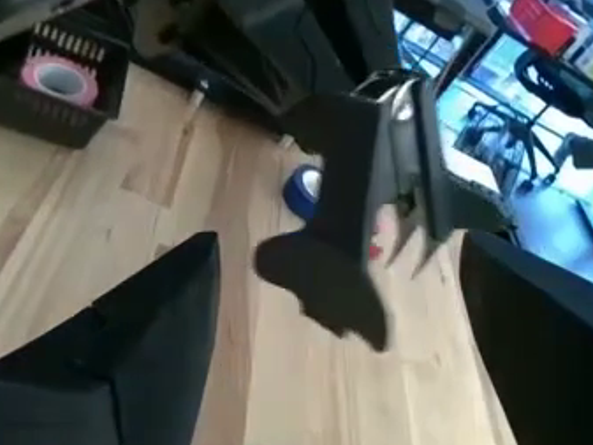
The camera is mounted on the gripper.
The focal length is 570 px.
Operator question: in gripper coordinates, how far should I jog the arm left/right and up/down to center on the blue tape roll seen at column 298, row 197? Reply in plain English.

The gripper should go 1.0 cm left and 17.7 cm down.

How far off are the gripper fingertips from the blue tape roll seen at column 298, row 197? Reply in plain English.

Approximately 44.4 cm.

